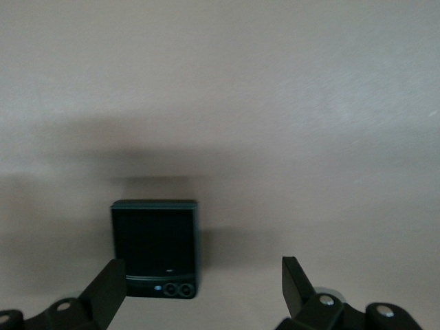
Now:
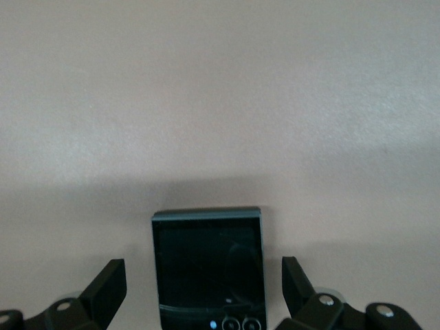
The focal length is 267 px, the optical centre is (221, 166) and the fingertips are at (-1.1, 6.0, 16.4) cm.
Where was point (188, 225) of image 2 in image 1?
[140, 212]
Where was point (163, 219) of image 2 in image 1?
[121, 208]
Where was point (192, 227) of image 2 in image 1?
[142, 214]
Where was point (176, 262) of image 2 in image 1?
[130, 241]
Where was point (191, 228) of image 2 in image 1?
[142, 215]
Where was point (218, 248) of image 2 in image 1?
[163, 231]
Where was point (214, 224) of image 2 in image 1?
[160, 213]
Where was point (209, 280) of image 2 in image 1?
[155, 255]
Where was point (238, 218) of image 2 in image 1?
[178, 209]
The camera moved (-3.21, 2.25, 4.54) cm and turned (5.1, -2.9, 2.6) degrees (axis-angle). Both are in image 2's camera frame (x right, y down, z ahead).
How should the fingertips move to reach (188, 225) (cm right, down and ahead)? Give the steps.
Same point in image 1: (140, 212)
Lens distortion: small
Without the rotation = (140, 212) rotated by (-5.1, 2.9, -2.6) degrees = (156, 239)
Disparity in x = 156 − 188 = -32 px
Pixels from centre = 156 − 221 = -65 px
Depth = (focal length × move right − pixels from centre × move ahead) / disparity = (267 × (-3.21) − (-65) × 4.54) / (-32) = (-857.07 − (-295.1)) / (-32) = -561.97 / (-32) = 17.6 cm
Right of the camera = (x − centre x) × depth / focal length = (188 − 221) × 17.6 / 267 = -2.2 cm
Down from the camera = (y − centre y) × depth / focal length = (225 − 166) × 17.6 / 267 = 3.9 cm
From the fingertips = (right, down, depth) − fingertips = (-2.2, 3.9, 17.6) − (-1.1, 6.0, 16.4) = (-1.1, -2.1, 1.2) cm
Between the fingers? no
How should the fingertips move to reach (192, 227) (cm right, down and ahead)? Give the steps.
Same point in image 1: (142, 214)
Lens distortion: small
Without the rotation = (142, 214) rotated by (-5.1, 2.9, -2.6) degrees = (158, 241)
Disparity in x = 158 − 192 = -34 px
Pixels from centre = 158 − 221 = -63 px
Depth = (focal length × move right − pixels from centre × move ahead) / disparity = (267 × (-3.21) − (-63) × 4.54) / (-34) = (-857.07 − (-286.02)) / (-34) = -571.05 / (-34) = 16.8 cm
Right of the camera = (x − centre x) × depth / focal length = (192 − 221) × 16.8 / 267 = -1.8 cm
Down from the camera = (y − centre y) × depth / focal length = (227 − 166) × 16.8 / 267 = 3.8 cm
From the fingertips = (right, down, depth) − fingertips = (-1.8, 3.8, 16.8) − (-1.1, 6.0, 16.4) = (-0.7, -2.2, 0.4) cm
Between the fingers? no
